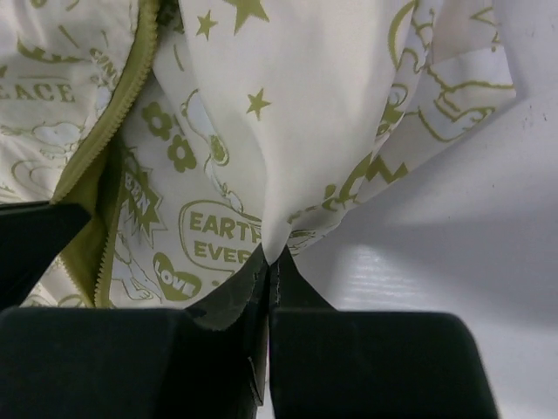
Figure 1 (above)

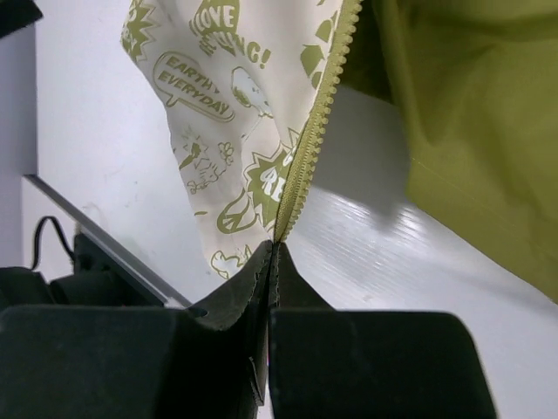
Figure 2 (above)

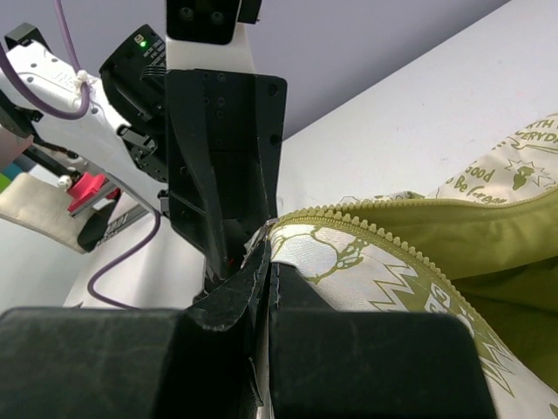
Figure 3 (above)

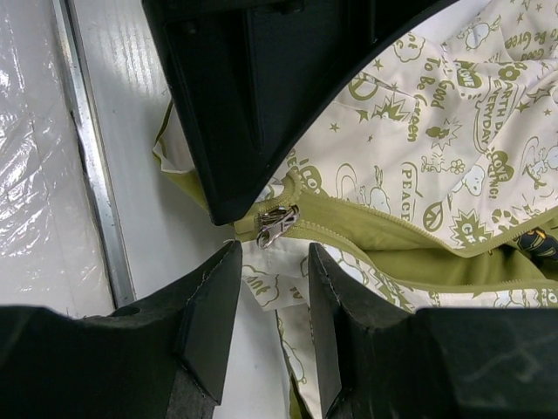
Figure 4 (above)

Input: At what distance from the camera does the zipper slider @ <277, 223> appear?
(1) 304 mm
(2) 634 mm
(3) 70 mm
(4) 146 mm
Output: 4
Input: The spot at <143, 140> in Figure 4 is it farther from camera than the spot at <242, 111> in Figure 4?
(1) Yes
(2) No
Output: 1
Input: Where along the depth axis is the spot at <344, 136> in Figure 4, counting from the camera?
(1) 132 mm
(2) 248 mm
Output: 2
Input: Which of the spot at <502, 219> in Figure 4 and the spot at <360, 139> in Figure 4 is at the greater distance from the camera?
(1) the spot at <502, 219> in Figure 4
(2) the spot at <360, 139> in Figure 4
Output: 1
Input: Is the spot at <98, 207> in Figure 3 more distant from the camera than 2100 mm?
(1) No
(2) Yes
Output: 1
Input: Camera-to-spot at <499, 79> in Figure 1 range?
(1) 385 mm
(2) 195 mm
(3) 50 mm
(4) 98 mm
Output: 4
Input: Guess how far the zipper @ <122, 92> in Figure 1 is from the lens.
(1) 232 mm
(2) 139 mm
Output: 2
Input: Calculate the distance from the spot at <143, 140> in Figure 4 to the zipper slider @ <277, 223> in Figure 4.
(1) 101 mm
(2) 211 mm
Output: 1
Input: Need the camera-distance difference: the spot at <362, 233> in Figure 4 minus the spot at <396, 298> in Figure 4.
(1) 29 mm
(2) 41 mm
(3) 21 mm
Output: 2
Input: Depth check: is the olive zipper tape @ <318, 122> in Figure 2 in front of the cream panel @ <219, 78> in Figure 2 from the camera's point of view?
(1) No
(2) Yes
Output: 2
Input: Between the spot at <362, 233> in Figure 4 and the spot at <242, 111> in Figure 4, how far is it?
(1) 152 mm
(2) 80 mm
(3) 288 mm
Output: 1
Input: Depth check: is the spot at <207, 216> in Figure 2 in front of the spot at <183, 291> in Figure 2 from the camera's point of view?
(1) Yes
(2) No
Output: 1
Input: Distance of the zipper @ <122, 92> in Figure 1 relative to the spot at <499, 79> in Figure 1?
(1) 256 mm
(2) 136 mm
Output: 2
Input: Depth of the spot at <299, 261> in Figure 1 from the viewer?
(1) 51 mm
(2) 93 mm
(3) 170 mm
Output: 3
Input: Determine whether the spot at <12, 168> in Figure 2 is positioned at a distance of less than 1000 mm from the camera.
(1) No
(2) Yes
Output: 2
